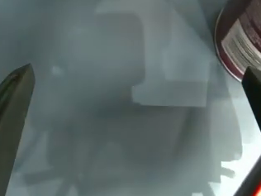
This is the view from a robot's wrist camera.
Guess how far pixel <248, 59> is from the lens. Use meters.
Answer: ~0.136 meters
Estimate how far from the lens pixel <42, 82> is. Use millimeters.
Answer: ~175 millimeters
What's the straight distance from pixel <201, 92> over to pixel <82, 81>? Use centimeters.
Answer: ~7.4 centimeters
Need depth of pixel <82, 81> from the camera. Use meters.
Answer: ~0.172 meters
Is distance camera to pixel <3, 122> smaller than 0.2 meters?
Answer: yes
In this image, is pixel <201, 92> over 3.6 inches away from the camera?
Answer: yes
